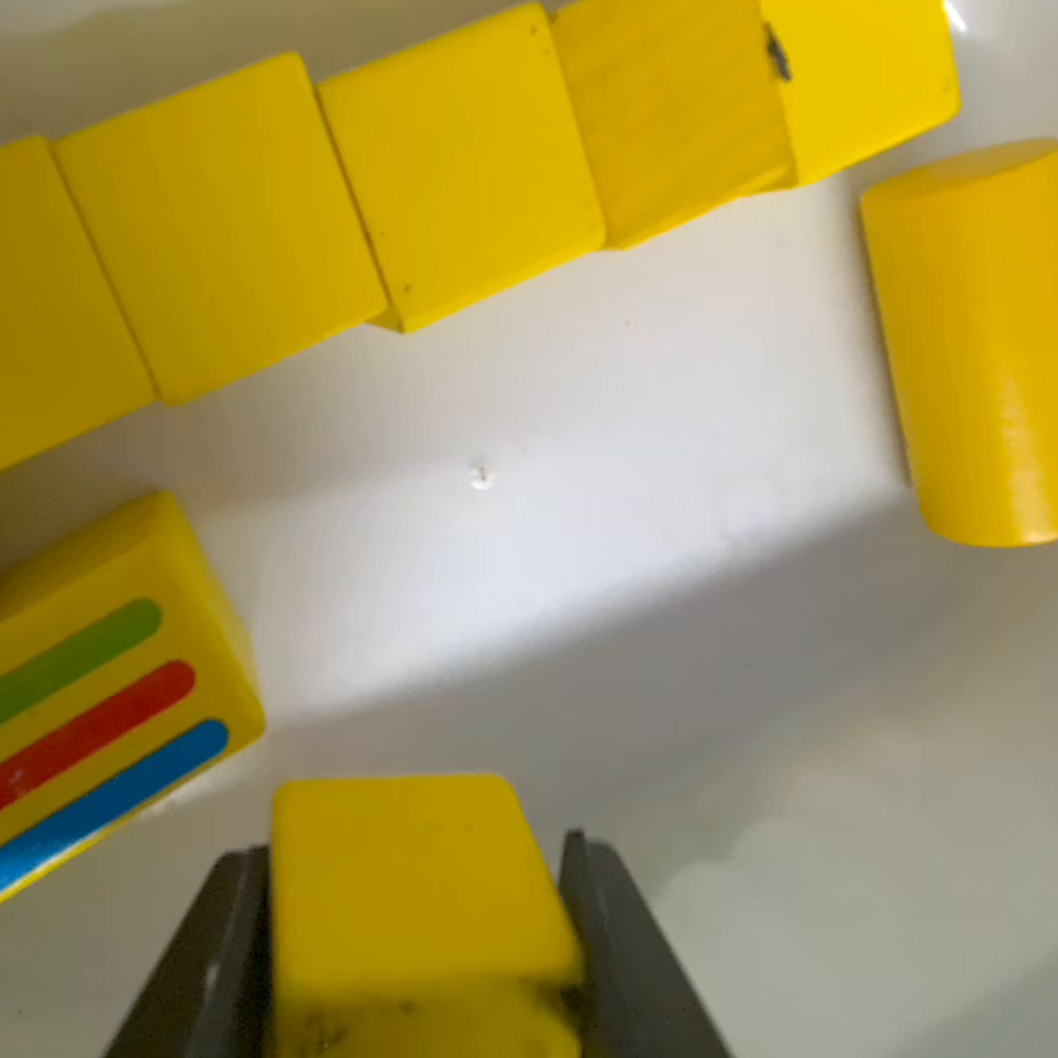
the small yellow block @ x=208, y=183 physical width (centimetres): 2.9
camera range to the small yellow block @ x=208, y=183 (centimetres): 9.7
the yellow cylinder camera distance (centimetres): 13.6
